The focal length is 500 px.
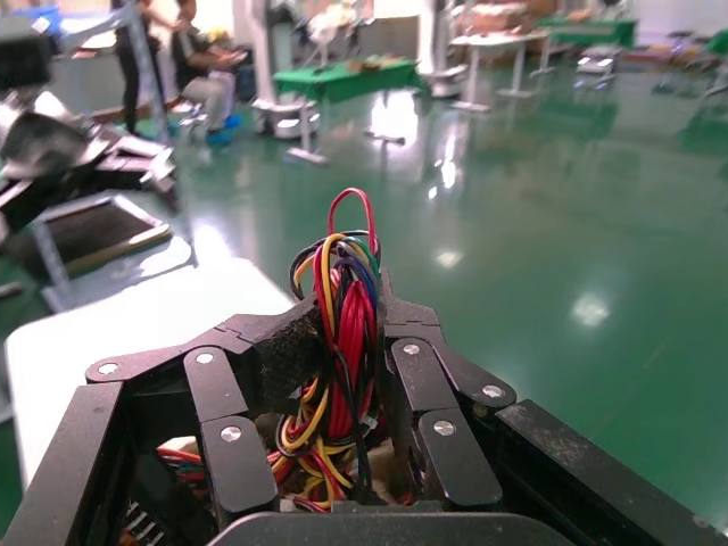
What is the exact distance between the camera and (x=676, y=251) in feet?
7.912

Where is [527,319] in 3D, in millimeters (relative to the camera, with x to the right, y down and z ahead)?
(650, 186, 2045)

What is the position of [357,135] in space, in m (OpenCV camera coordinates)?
(-0.062, -1.162, 4.233)

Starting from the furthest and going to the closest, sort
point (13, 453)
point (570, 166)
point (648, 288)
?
1. point (570, 166)
2. point (648, 288)
3. point (13, 453)

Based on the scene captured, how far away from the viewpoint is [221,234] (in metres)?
2.797

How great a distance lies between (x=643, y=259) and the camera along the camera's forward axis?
2.364 meters

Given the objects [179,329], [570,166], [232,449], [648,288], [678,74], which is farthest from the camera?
[678,74]

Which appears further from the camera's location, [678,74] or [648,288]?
[678,74]

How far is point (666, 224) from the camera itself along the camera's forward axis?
2647 mm

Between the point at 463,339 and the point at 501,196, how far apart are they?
4.546ft

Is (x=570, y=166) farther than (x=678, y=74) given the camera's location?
No

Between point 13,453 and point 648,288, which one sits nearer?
point 13,453

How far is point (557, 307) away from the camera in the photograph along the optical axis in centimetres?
210.0

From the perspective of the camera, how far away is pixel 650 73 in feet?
17.482

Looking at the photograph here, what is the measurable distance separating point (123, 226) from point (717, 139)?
393.2cm

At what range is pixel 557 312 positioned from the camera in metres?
2.071

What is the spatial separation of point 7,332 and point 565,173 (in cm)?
326.1

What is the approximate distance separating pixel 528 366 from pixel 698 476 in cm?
56.6

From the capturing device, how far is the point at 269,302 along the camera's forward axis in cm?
109.9

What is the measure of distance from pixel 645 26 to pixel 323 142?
364.0 cm

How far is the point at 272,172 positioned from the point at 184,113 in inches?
56.77

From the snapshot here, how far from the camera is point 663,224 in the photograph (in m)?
2.648

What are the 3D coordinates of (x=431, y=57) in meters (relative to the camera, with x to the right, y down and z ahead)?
(0.692, -2.243, 5.243)
